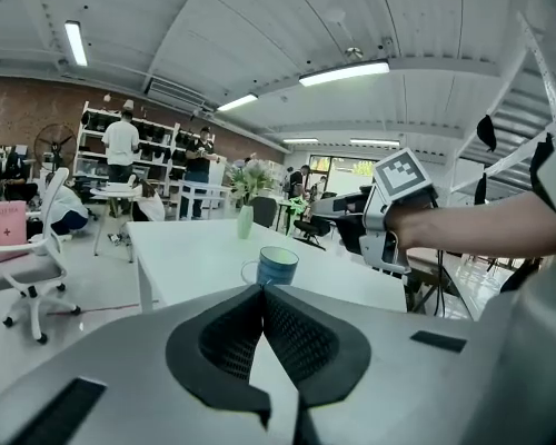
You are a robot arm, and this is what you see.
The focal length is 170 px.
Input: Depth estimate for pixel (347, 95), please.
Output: Approximately 302.4 centimetres.
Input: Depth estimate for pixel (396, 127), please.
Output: Approximately 363.1 centimetres.
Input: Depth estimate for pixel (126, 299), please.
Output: Approximately 111.3 centimetres.
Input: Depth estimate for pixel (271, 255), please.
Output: Approximately 40.2 centimetres.
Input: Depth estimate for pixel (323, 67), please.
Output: Approximately 226.8 centimetres.
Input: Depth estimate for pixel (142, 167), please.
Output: Approximately 339.3 centimetres.
